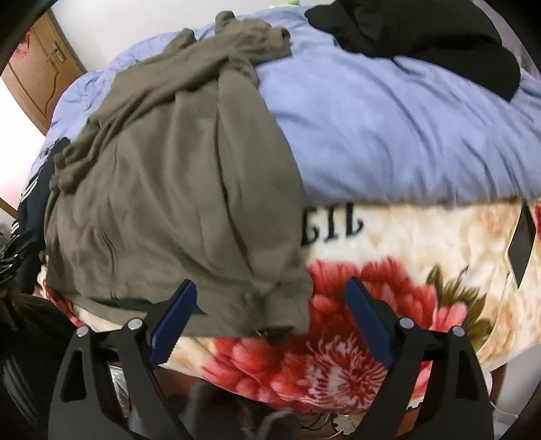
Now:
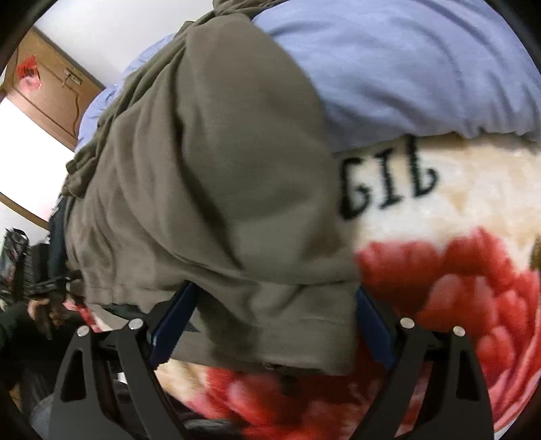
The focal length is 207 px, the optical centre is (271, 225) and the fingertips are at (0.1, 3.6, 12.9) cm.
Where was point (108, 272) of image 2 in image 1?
[107, 271]
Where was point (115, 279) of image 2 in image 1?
[115, 277]
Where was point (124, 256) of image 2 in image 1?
[127, 257]
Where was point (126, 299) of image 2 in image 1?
[130, 293]
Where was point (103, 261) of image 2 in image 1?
[102, 260]
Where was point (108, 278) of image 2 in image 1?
[107, 276]
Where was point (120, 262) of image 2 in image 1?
[121, 262]
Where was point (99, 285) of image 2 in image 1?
[96, 282]
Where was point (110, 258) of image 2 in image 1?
[110, 258]
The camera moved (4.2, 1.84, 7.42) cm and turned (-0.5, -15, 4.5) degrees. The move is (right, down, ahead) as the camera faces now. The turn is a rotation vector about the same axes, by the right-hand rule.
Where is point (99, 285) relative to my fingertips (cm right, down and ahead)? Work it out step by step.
In image 1: (96, 282)
Lens distortion: significant, but it mostly cancels in the depth
Corrected for the turn = (96, 282) rotated by (0.5, 15, -4.5) degrees = (178, 281)
Parallax in x = 178 − 99 = 79 px
Pixels from centre = 178 − 271 = -93 px
Depth = (focal length × move right − pixels from centre × move ahead) / parallax = (207 × 4.2 − (-93) × 7.42) / 79 = (869.4 − (-690.06)) / 79 = 1559.46 / 79 = 19.7 cm
Right of the camera ≈ -23.2 cm
Down from the camera ≈ 8.2 cm
Offset = (right, down, depth) − fingertips = (-23.2, 8.2, 19.7) − (0.1, 3.6, 12.9) = (-23.3, 4.6, 6.8) cm
Between the fingers? no
